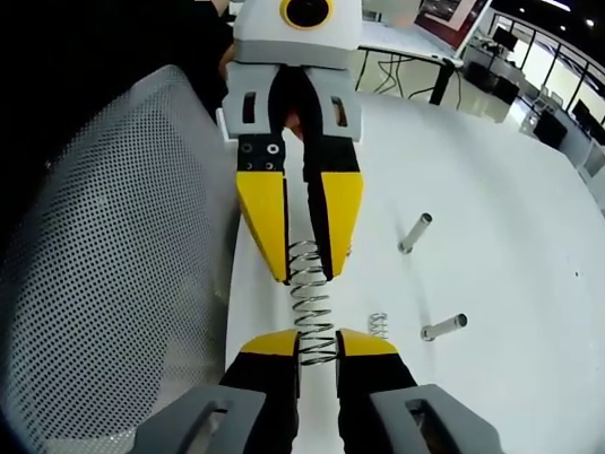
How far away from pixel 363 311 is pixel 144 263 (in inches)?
7.69

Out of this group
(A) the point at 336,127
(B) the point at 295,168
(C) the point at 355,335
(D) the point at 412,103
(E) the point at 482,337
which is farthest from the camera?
(D) the point at 412,103

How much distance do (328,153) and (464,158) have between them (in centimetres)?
39.3

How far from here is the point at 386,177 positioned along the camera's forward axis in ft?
1.031

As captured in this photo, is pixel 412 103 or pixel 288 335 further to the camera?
pixel 412 103

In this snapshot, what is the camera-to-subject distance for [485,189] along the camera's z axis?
1.047ft

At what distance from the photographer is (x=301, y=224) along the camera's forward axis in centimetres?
26.5

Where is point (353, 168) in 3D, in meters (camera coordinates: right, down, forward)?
(0.025, -0.029, 0.114)

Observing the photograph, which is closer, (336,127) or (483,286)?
(336,127)

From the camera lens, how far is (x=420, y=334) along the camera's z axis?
19.4 centimetres

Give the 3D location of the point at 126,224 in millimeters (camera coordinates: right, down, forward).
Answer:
(-132, -2, 144)

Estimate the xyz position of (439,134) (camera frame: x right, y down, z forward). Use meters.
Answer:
(0.274, -0.187, 0.400)

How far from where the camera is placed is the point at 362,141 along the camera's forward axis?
362mm

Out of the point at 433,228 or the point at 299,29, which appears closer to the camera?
the point at 299,29

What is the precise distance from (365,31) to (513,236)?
1.652 feet

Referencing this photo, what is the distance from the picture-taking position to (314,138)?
11.9 cm

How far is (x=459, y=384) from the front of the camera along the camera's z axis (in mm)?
159

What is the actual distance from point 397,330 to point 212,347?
178mm

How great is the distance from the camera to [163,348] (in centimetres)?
15.5

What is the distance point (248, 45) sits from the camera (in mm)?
107

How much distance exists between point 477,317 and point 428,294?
0.240 ft

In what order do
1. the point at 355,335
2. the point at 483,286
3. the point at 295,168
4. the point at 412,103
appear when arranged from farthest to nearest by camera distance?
the point at 412,103
the point at 295,168
the point at 483,286
the point at 355,335

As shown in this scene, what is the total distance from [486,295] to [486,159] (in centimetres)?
31.7
